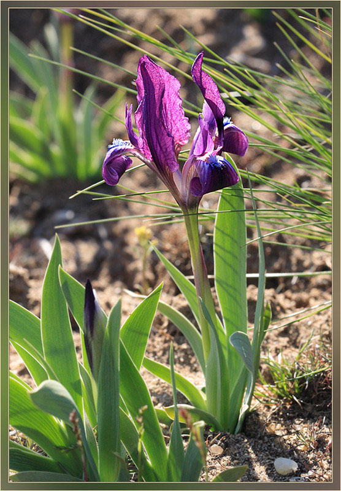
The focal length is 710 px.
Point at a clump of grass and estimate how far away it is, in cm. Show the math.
Pixel: (299, 375)
Endpoints: (255, 394), (331, 361)
Size in pixels = √((331 - 255)² + (394 - 361)²) = 83 px
True size ≈ 4.0 cm
Depth = focal length × true size / size in pixels = 710 × 4.0 / 83 = 34.2 cm
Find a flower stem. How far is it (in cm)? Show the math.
Pixel: (199, 277)
Endpoints: (191, 210), (206, 359)
Size in pixels = √((206 - 191)² + (359 - 210)²) = 150 px
True size ≈ 6.2 cm
Depth = focal length × true size / size in pixels = 710 × 6.2 / 150 = 29.3 cm
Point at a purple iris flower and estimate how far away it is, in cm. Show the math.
Pixel: (176, 135)
Endpoints: (138, 66), (215, 190)
Size in pixels = √((215 - 138)² + (190 - 66)²) = 146 px
True size ≈ 5.6 cm
Depth = focal length × true size / size in pixels = 710 × 5.6 / 146 = 27.2 cm
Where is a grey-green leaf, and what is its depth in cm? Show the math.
Pixel: (59, 330)
Endpoints: (56, 235), (80, 411)
Size in pixels = √((80 - 56)² + (411 - 235)²) = 178 px
True size ≈ 7.3 cm
Depth = focal length × true size / size in pixels = 710 × 7.3 / 178 = 29.1 cm
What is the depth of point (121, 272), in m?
0.504
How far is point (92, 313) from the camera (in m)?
0.269
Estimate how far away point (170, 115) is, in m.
0.272
